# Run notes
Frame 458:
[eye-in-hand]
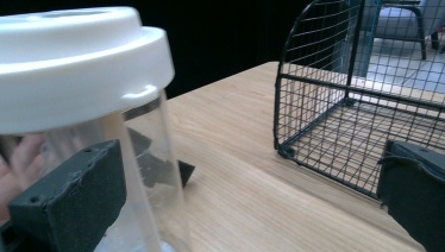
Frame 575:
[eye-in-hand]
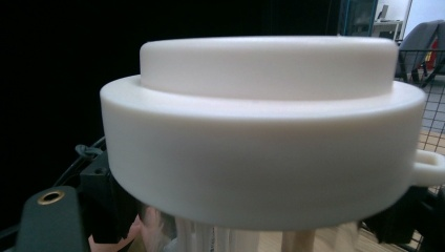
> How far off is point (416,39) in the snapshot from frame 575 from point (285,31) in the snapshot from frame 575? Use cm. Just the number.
244
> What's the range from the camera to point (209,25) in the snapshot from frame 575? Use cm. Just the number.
115
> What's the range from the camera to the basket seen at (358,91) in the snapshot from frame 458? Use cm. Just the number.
20
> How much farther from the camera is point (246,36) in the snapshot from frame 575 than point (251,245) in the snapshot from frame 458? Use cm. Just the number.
117
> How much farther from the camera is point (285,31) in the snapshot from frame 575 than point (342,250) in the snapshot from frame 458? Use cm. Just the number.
118
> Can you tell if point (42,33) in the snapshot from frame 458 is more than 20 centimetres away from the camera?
no
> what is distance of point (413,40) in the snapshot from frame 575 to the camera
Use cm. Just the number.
275
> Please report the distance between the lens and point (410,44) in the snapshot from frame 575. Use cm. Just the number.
277
